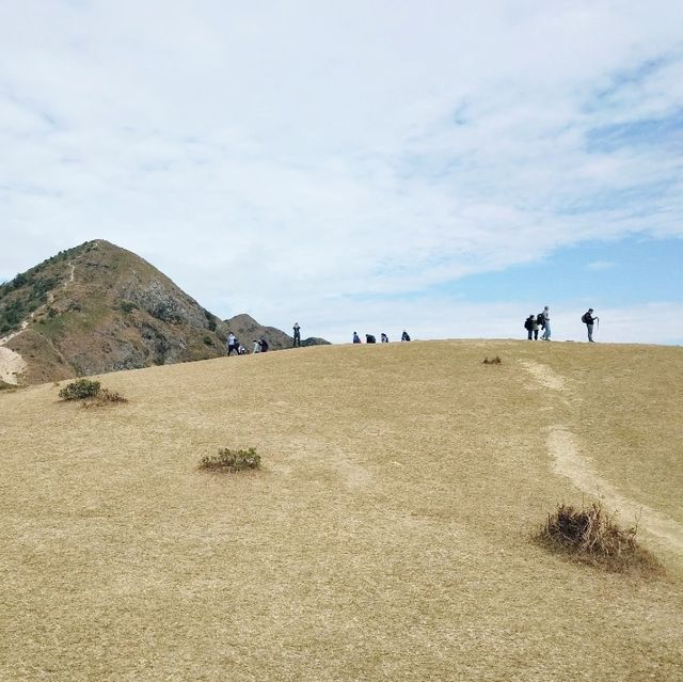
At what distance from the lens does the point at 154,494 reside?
15.1m

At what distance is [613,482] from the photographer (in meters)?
17.9

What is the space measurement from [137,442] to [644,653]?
49.2 feet

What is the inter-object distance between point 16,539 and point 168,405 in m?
11.9

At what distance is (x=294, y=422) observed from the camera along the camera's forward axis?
72.7 feet

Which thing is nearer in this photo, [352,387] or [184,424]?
[184,424]

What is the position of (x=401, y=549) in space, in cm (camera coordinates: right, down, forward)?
(124, 426, 1255)

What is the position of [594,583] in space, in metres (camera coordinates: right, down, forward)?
(4.76, 4.55, 11.50)

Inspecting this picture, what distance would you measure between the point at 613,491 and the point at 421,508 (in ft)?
20.2

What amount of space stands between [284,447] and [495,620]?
10.6 m

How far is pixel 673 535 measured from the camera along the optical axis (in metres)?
14.4

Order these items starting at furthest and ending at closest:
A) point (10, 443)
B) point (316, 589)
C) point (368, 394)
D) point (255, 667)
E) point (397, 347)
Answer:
point (397, 347), point (368, 394), point (10, 443), point (316, 589), point (255, 667)

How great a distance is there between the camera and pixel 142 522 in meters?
13.3

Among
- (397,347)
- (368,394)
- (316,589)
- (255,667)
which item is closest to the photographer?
(255,667)

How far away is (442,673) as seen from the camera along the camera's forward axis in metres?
8.29

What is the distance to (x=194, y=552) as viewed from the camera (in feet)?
39.2

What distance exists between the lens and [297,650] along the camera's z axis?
8.74 metres

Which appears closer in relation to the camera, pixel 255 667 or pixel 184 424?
pixel 255 667

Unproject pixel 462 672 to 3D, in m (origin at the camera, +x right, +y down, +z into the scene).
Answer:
(1.64, 4.51, 8.32)

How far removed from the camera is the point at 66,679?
25.5 ft

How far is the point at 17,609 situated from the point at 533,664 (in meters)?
7.73

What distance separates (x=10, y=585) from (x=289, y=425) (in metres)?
12.2
